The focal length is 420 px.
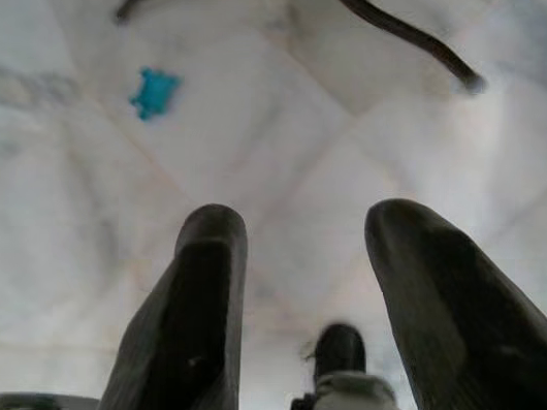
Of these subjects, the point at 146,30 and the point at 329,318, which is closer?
the point at 329,318

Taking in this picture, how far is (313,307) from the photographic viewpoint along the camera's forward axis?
63.9 cm

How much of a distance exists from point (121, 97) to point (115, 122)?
4.9 cm

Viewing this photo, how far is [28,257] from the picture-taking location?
72.0 cm

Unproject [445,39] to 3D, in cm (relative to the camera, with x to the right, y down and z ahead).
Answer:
(28.1, -27.1, 69.0)

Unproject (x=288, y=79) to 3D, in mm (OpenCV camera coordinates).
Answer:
(24, -216, 709)

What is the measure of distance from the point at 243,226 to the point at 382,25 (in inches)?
21.39

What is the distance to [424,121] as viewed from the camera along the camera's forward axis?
2.201ft

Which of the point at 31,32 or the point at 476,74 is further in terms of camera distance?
the point at 31,32

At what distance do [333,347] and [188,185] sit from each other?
344 millimetres

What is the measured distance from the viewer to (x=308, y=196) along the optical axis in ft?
2.19

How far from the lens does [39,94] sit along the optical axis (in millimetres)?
770

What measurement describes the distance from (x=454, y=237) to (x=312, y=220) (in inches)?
22.94

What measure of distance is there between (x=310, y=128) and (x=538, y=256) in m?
0.39

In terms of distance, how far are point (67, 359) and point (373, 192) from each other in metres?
0.57

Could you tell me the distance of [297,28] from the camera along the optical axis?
72.7cm

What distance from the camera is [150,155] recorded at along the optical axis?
0.71 metres

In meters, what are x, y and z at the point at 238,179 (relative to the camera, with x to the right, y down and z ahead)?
(-0.059, -0.043, 0.684)

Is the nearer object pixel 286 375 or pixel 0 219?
pixel 286 375

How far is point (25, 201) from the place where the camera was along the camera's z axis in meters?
0.74

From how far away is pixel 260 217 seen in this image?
0.67 m
